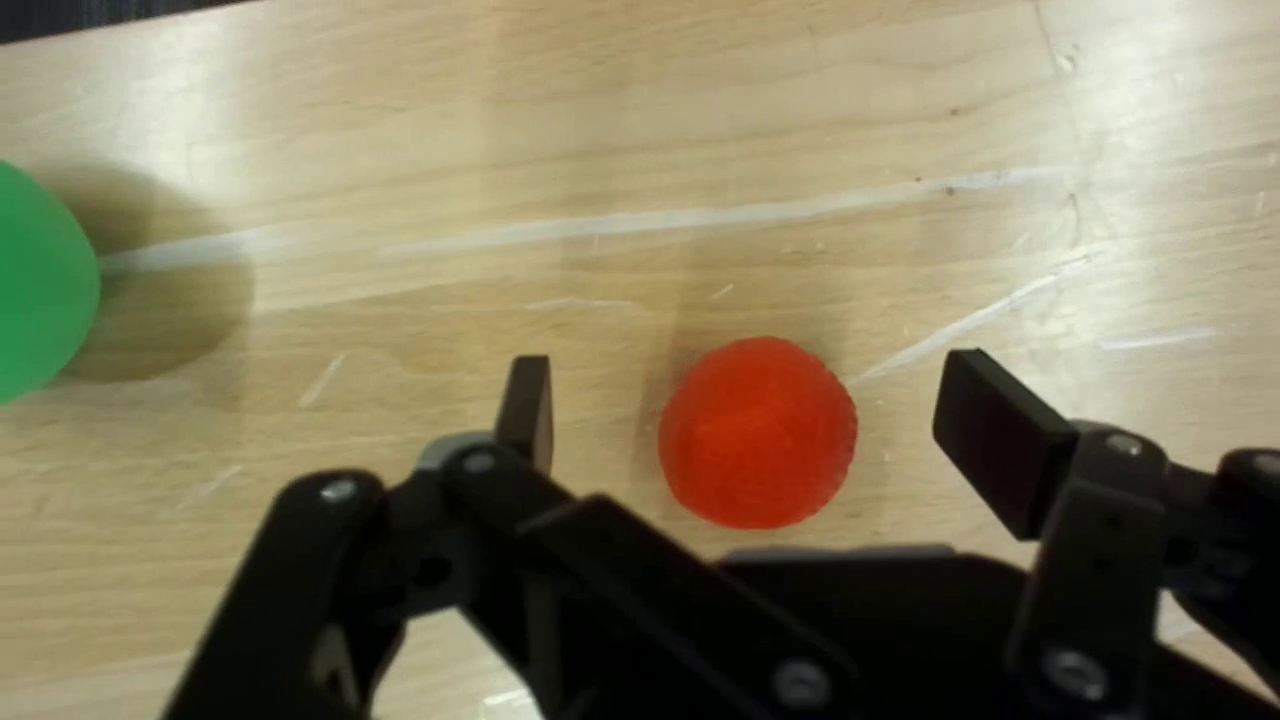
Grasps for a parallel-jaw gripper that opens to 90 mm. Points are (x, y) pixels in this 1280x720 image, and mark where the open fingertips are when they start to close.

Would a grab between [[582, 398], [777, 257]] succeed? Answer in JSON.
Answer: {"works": false, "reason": "slips"}

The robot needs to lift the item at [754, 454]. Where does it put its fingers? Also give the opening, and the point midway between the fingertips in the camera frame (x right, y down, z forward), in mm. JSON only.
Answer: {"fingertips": [[631, 492], [862, 343]], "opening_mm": 67, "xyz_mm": [25, 13, 179]}

